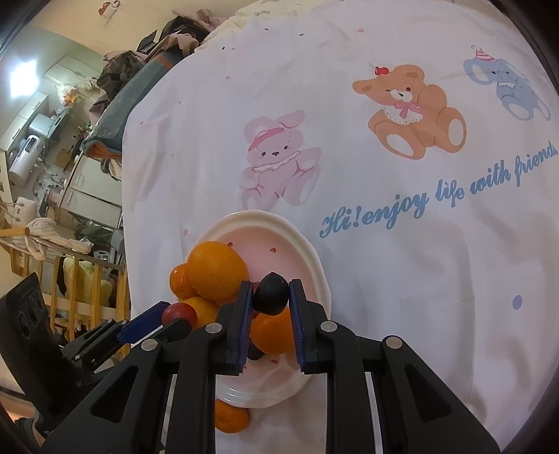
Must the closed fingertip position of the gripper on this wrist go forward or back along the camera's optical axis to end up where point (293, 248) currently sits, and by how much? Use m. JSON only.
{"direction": "forward", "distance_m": 0.056}

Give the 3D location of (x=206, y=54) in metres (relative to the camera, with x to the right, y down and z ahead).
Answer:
(-0.195, -0.537, 0.462)

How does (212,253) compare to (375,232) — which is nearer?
(375,232)

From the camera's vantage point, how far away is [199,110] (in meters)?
0.375

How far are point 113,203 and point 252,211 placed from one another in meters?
2.578

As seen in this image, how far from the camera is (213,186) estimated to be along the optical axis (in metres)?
0.285

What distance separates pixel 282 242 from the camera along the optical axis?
19.7 cm

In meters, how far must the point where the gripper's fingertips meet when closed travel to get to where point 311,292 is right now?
0.050

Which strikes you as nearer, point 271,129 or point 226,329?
point 226,329

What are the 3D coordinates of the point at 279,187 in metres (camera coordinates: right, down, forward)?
(0.009, -0.048, 0.227)

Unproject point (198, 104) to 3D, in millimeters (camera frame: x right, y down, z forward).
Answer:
(-157, -277, 388)

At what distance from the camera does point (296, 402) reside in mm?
146

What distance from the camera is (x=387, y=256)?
145 mm

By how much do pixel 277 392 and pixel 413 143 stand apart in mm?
245

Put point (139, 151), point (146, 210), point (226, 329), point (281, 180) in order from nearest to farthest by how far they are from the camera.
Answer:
1. point (226, 329)
2. point (281, 180)
3. point (146, 210)
4. point (139, 151)

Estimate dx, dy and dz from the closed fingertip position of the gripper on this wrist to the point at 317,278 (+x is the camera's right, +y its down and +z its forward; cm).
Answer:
(3.4, -0.1, 3.0)

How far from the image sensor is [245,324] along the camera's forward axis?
0.272ft

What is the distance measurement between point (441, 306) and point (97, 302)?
5.845 feet

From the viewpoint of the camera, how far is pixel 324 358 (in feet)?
0.212

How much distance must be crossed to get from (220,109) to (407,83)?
300 millimetres

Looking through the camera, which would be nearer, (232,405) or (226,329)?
(226,329)

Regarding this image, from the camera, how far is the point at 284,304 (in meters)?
0.116

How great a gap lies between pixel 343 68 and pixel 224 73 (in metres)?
0.249

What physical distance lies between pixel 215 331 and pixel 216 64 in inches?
23.12

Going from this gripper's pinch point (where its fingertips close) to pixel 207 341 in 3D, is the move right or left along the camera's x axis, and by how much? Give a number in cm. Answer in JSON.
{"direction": "left", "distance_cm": 2.4}

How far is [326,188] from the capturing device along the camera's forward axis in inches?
7.50

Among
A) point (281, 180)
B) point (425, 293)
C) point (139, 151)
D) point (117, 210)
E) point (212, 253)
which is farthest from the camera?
point (117, 210)
